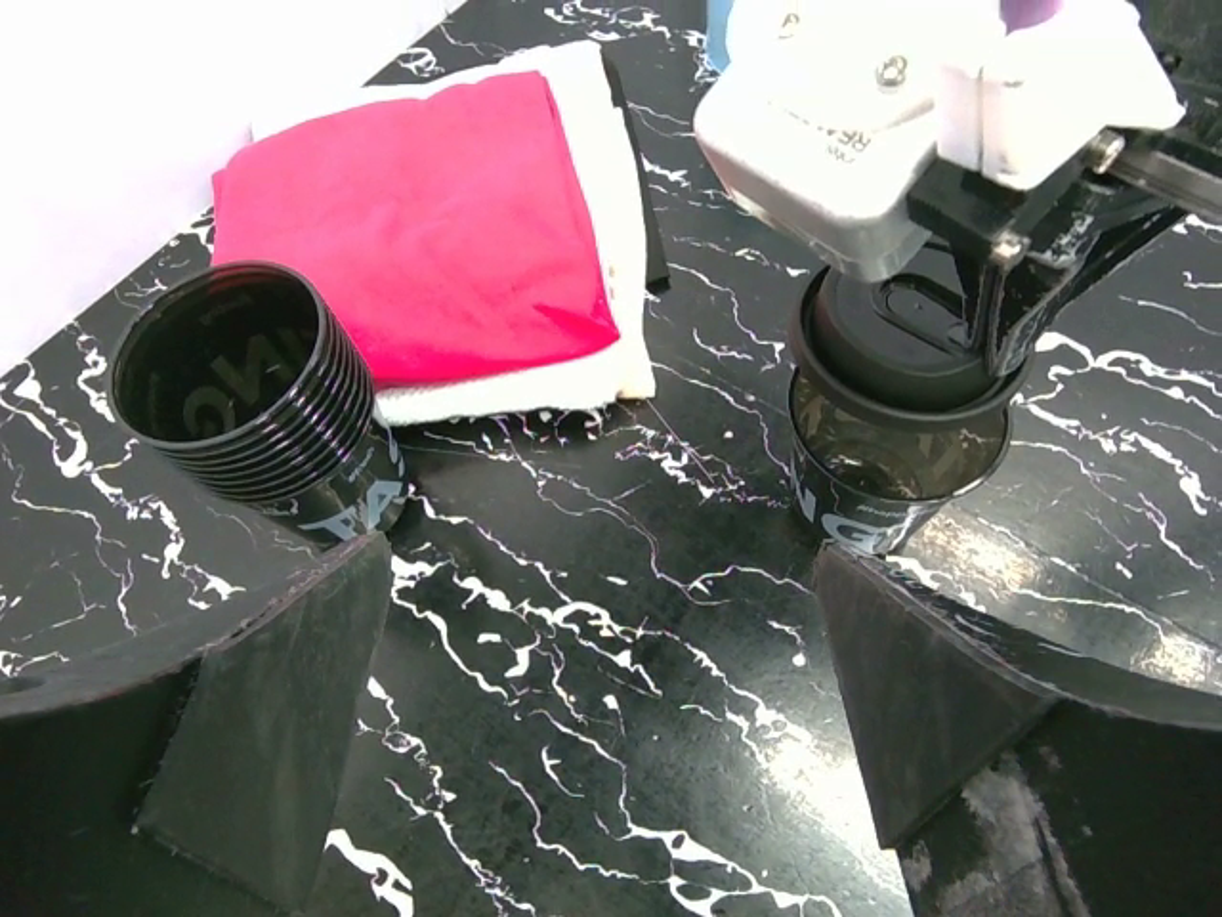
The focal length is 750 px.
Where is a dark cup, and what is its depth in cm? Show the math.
Location: (239, 377)
Endpoints: (160, 298), (388, 526)
Span in pixels = sqrt((388 - 160)^2 + (526 - 298)^2) = 322 px
Real span: about 14.5 cm
Depth = focal length * real span / span in pixels = 750 * 14.5 / 322 = 33.8 cm
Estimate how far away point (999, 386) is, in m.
0.265
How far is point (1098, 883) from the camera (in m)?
0.068
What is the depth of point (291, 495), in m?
0.313
